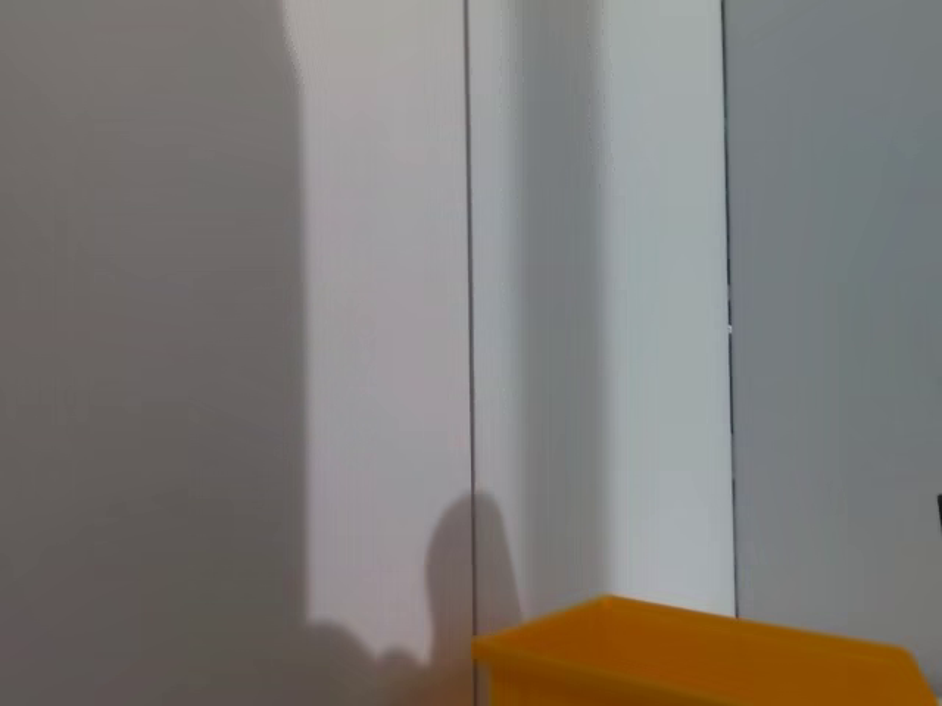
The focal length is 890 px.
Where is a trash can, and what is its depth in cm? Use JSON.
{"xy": [708, 661], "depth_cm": 52.3}
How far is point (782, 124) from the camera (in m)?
0.852
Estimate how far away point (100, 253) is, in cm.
37.7
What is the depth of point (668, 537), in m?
0.774
